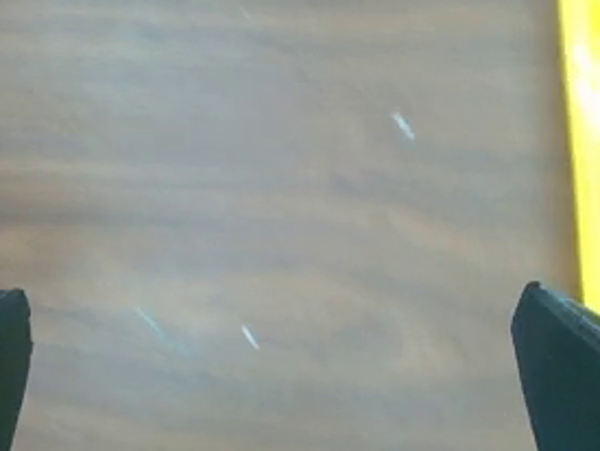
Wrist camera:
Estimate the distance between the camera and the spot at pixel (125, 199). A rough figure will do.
48 centimetres

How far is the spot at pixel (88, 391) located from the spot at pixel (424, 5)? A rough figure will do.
28 centimetres

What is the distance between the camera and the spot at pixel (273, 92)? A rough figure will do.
45 centimetres

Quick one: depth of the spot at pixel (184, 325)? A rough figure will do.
47 centimetres

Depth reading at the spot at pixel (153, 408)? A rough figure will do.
48 centimetres

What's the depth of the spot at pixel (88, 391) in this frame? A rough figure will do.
49 centimetres

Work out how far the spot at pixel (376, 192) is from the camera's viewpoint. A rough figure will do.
44 centimetres

